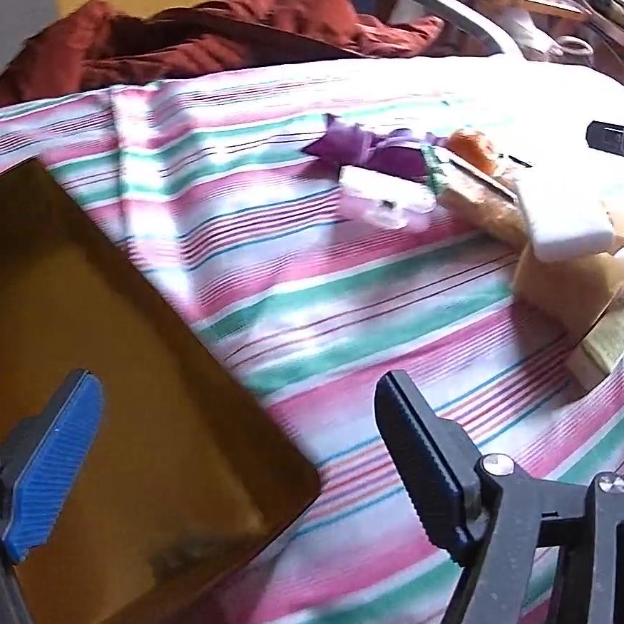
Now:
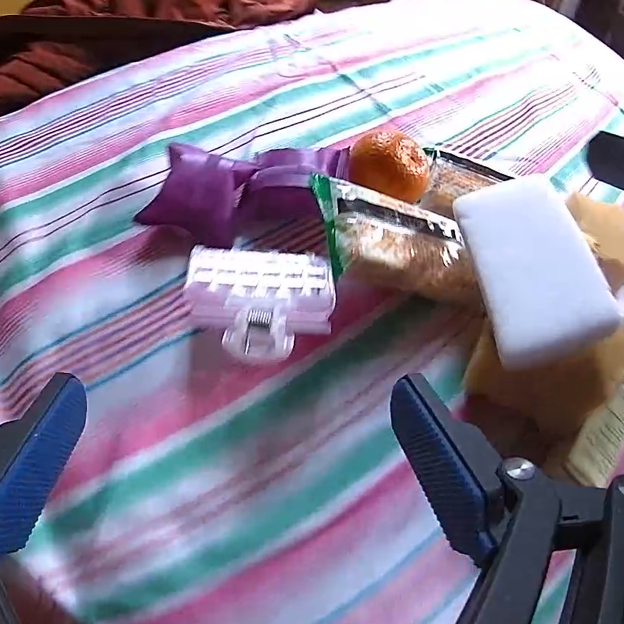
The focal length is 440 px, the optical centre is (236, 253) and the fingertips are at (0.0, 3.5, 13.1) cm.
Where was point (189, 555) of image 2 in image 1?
[318, 351]
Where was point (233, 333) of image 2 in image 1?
[371, 209]
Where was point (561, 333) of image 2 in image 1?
[576, 236]
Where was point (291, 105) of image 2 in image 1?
[407, 111]
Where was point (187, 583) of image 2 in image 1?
[315, 370]
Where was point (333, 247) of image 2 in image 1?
[433, 182]
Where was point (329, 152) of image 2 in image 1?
[433, 137]
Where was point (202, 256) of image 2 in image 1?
[351, 169]
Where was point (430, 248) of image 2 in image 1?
[494, 199]
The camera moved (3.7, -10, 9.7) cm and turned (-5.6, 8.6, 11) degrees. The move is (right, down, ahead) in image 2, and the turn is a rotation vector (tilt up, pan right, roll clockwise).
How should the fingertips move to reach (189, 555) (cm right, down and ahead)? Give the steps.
Same point in image 1: (318, 351)
Lens distortion: too large to triangulate
Depth: about 15.2 cm
Right of the camera: about -2.0 cm
Down from the camera: about 12.6 cm
Offset = (right, down, depth) - fingertips = (-2.0, 12.6, 15.2) - (0.0, 3.5, 13.1) = (-2.0, 9.1, 2.1) cm
Between the fingers? no
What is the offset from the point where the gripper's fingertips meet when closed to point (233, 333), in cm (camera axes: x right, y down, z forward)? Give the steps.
Same point in image 1: (371, 209)
Lens distortion: small
Without the rotation = (371, 209) rotated by (5.6, -8.6, -11) degrees = (289, 149)
Parallax in y = 149 - 333 = -184 px
Pixels from centre = 149 - 253 = -104 px
Depth = (focal length * move down - pixels from centre * move ahead) / parallax = (440 * (-10) - (-104) * 9.7) / (-184) = (-4400 - (-1008.8)) / (-184) = -3391.2 / (-184) = 18.4 cm
Right of the camera = (x - centre x) * depth / focal length = (233 - 236) * 18.4 / 440 = -0.1 cm
Down from the camera = (y - centre y) * depth / focal length = (333 - 253) * 18.4 / 440 = 3.3 cm
Offset = (right, down, depth) - fingertips = (-0.1, 3.3, 18.4) - (0.0, 3.5, 13.1) = (-0.1, -0.2, 5.3) cm
Between the fingers? no
